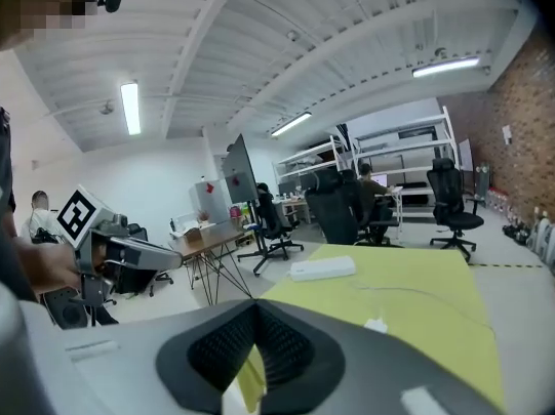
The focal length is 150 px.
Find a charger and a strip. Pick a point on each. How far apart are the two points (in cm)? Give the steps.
Charger: at (377, 325), depth ~ 24.4 cm
Strip: at (321, 267), depth ~ 48.9 cm
Offset across the image ~ 7.7 cm
Depth offset = 48.9 - 24.4 = 24.5 cm
Straight-line distance = sqrt(offset across the image**2 + depth offset**2) = sqrt(7.7**2 + 24.5**2) = 25.7 cm
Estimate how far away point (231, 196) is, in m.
2.57
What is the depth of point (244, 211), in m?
3.22
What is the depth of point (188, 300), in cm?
171.0
